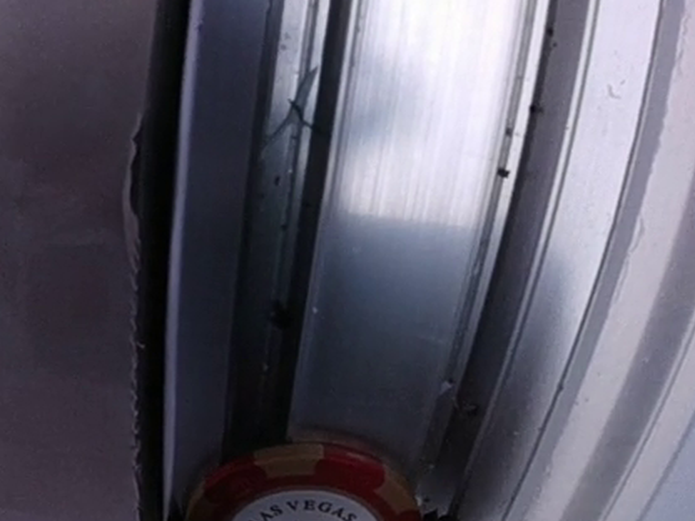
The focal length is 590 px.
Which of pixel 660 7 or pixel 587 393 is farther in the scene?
pixel 587 393

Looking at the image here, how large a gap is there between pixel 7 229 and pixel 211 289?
3.0 cm

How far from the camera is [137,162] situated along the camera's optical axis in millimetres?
69

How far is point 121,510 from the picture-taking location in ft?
0.296

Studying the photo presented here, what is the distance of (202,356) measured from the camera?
0.080 meters

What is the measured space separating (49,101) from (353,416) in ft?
0.200

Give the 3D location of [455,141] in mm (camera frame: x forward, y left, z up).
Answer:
(72, -13, 15)

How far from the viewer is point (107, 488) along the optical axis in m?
0.088

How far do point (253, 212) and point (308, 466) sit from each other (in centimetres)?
3.8

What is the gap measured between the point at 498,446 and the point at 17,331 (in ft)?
0.248

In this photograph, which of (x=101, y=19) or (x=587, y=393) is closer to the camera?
(x=101, y=19)

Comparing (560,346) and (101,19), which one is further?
(560,346)

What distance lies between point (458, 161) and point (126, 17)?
0.044 meters

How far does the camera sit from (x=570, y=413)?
3.42 inches

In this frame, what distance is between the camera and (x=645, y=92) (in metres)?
0.070

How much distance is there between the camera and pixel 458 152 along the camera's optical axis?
0.072 metres

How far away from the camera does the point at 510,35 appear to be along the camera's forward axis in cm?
6.7

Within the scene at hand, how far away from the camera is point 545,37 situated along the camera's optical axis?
0.221 feet

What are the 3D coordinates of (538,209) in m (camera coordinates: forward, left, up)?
(0.075, -0.025, 0.007)

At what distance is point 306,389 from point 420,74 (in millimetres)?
46

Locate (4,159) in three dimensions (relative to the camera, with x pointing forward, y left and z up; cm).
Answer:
(6.7, 4.5, 1.3)
